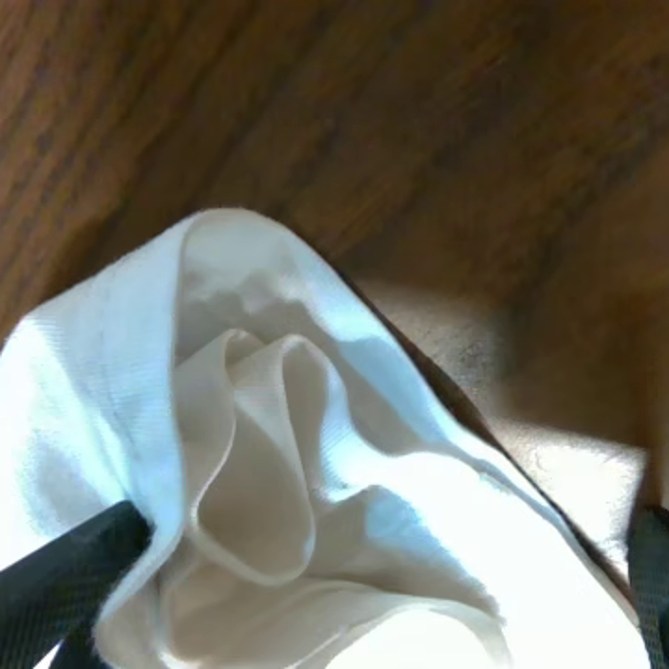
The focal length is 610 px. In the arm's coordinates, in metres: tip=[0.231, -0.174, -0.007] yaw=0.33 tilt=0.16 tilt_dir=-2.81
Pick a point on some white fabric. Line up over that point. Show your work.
White fabric: pixel (205, 391)
Spot straight below the gripper: (391, 552)
Error right in the image ≈ -0.025 m
Error up in the image ≈ 0.030 m
Image right, in the arm's axes = (cos(yaw), sin(yaw)) = (cos(0.33), sin(0.33)) = (0.946, 0.324)
Image up, in the arm's axes = (-sin(yaw), cos(yaw)) = (-0.324, 0.946)
Move = error right * image right + error up * image up = -0.025 * (0.946, 0.324) + 0.030 * (-0.324, 0.946) = (-0.033, 0.020) m
New position = tip + move = (0.231, -0.174) + (-0.033, 0.020) = (0.198, -0.154) m
Distance to move = sqrt((-0.033)^2 + 0.020^2) = 0.039 m
Already lined up (within 0.02 m)? 0.039 >= 0.02, so no
